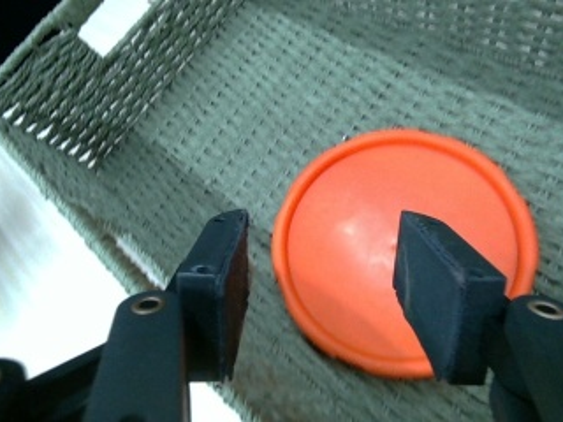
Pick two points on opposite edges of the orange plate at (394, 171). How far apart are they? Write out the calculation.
Actual span ≈ 14.6 cm
Opposite edges: (301, 328), (493, 164)
Span in the image = √((493 - 301)² + (328 - 164)²) = 253 px
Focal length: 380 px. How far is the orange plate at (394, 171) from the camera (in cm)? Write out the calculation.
Distance from the camera = focal length · actual span / span in the image = 380 · 14.6 / 253 = 21.9 cm
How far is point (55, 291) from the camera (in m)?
0.337
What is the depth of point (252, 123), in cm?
31.8
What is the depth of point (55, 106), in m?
0.299
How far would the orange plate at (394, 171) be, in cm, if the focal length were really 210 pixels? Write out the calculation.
Distance from the camera = focal length · actual span / span in the image = 210 · 14.6 / 253 = 12.1 cm
